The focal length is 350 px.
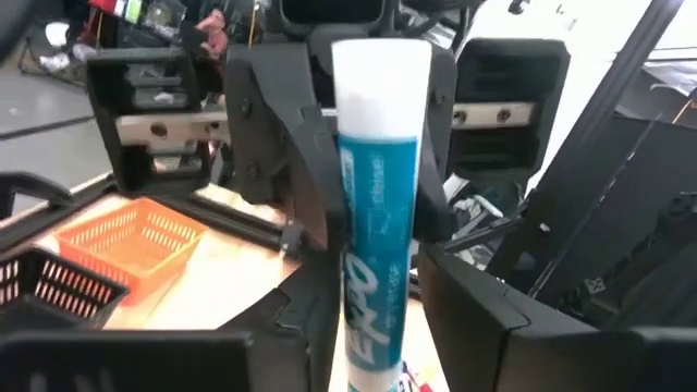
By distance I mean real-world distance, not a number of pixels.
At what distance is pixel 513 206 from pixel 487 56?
8.784ft

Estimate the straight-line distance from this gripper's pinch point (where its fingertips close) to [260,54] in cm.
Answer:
8.0

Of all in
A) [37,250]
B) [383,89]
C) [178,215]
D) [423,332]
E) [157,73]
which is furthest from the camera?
[423,332]

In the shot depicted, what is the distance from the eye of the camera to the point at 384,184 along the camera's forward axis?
0.249 ft

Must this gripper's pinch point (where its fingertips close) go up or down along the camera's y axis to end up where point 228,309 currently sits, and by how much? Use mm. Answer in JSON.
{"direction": "down", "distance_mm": 128}

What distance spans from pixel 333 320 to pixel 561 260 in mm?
2810

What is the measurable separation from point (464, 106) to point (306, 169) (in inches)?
3.82

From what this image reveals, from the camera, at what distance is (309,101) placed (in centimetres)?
11.1

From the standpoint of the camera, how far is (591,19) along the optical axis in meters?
3.514

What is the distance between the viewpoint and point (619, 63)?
1.891 feet

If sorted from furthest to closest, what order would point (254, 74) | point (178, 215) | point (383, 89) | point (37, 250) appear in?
point (178, 215)
point (37, 250)
point (254, 74)
point (383, 89)

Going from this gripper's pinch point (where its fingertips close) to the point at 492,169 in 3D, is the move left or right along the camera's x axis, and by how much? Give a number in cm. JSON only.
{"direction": "right", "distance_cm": 5.6}

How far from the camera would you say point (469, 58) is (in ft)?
0.487

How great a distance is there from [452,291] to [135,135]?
0.441 ft

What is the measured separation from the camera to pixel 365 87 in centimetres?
6.7

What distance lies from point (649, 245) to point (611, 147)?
2.216m

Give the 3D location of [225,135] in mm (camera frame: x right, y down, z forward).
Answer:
(-52, -27, 147)

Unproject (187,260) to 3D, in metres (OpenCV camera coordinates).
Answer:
(-0.234, 0.088, 0.504)

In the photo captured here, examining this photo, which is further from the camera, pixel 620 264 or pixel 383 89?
pixel 620 264

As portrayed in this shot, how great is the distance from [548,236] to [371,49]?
9.796ft

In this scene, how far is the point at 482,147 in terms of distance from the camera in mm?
173

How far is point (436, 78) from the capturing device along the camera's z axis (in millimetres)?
130

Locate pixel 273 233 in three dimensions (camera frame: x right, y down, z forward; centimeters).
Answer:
(-14.9, 6.6, 68.4)

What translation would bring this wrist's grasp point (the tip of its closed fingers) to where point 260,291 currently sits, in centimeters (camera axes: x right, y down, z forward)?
(-14.6, 12.0, 42.2)

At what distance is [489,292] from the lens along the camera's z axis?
0.238 ft

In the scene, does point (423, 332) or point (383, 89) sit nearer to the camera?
point (383, 89)

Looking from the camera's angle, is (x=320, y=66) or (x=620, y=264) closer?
(x=320, y=66)
